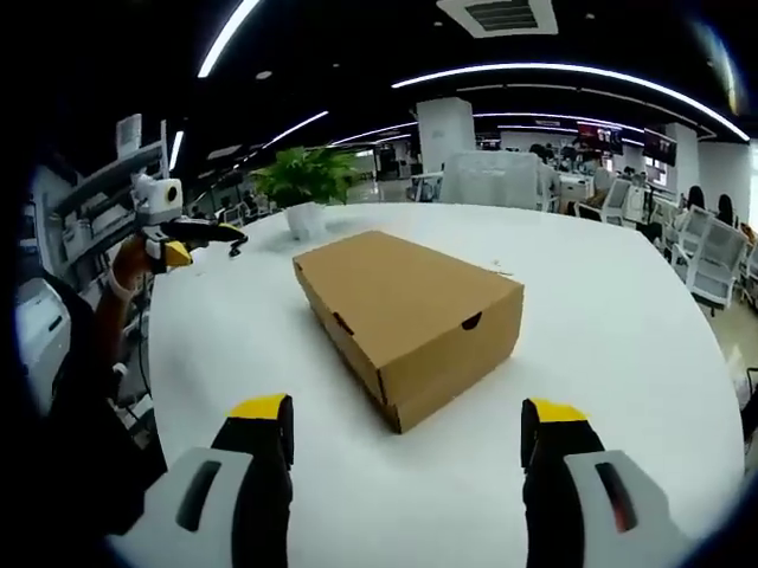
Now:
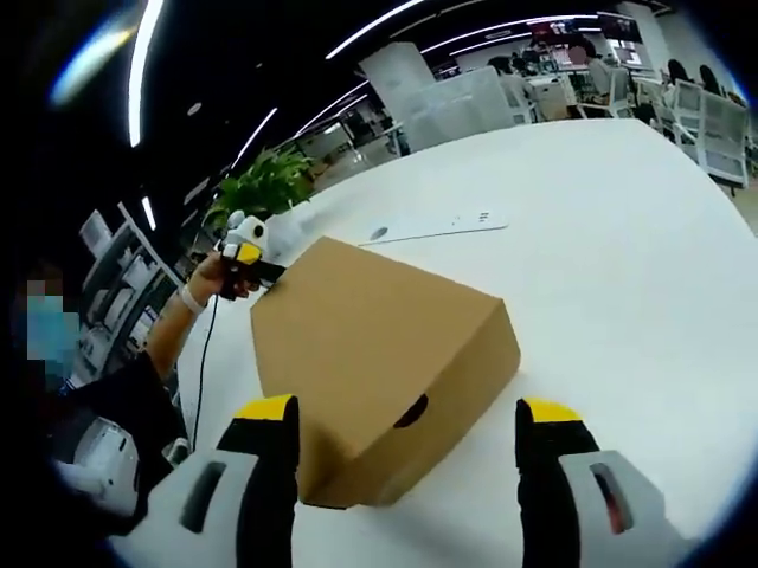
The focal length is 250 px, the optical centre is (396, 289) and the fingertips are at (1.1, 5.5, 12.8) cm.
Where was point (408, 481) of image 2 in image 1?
[412, 416]
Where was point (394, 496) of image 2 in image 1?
[406, 424]
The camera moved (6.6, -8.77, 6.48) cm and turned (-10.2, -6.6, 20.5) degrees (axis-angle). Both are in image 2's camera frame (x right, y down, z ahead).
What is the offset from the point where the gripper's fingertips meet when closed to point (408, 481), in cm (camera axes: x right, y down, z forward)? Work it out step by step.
In image 1: (412, 416)
Lens distortion: too large to triangulate
Estimated depth: about 13.8 cm
Right of the camera: about 0.8 cm
Down from the camera: about 13.6 cm
From the fingertips = (right, down, depth) - fingertips = (0.8, 13.6, 13.8) - (1.1, 5.5, 12.8) = (-0.3, 8.1, 1.0) cm
Between the fingers? no
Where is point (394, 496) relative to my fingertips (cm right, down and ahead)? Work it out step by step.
In image 1: (406, 424)
Lens distortion: too large to triangulate
Estimated depth: about 13.8 cm
Right of the camera: about -0.1 cm
Down from the camera: about 15.5 cm
From the fingertips = (right, down, depth) - fingertips = (-0.1, 15.5, 13.8) - (1.1, 5.5, 12.8) = (-1.2, 10.0, 1.0) cm
Between the fingers? no
